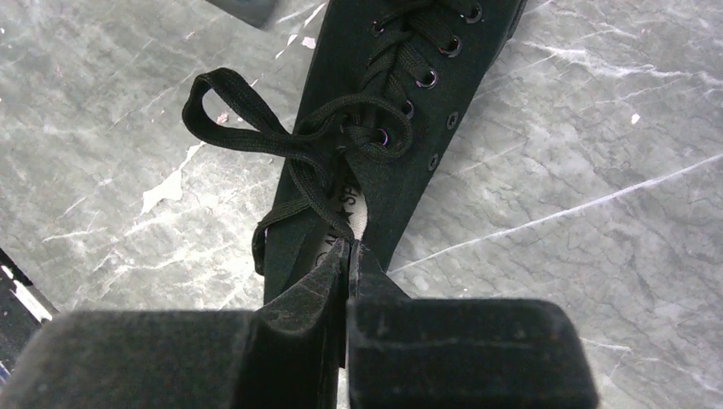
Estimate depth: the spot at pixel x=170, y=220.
23.6 centimetres
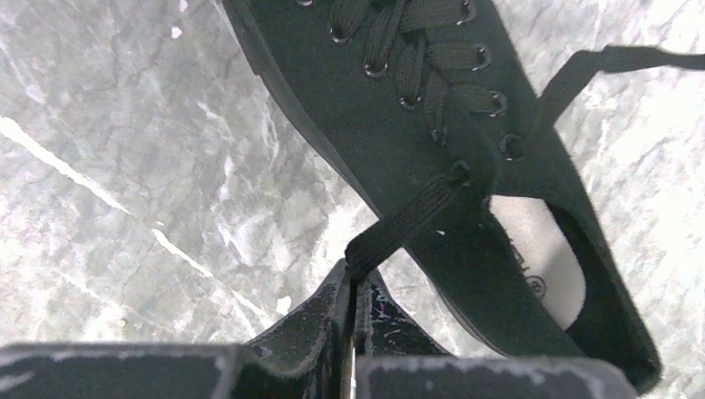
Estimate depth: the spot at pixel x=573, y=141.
21.4 centimetres
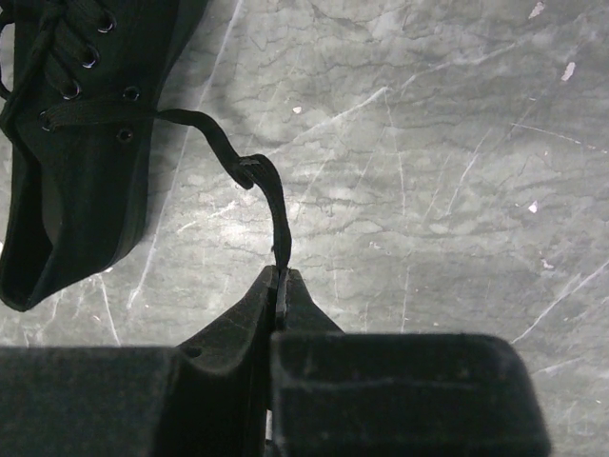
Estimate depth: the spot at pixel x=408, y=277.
24.5 centimetres
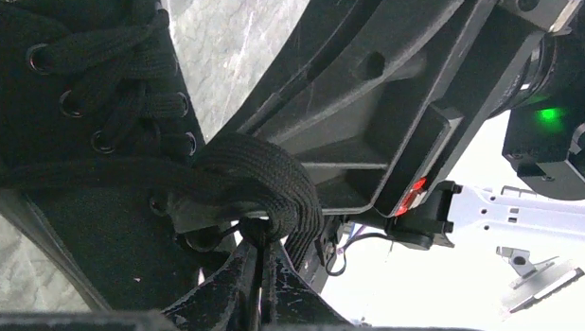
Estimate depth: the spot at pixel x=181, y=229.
13.6 centimetres
